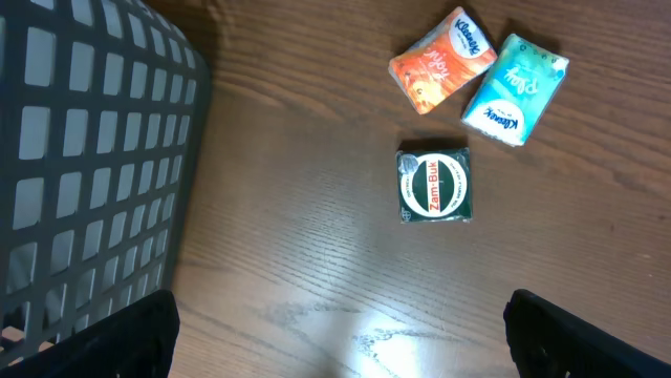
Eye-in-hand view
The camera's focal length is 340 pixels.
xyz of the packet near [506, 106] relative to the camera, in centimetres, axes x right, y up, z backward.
13.4, 6.6, -27.0
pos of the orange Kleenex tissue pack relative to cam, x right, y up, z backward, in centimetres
9.2, 10.8, -27.0
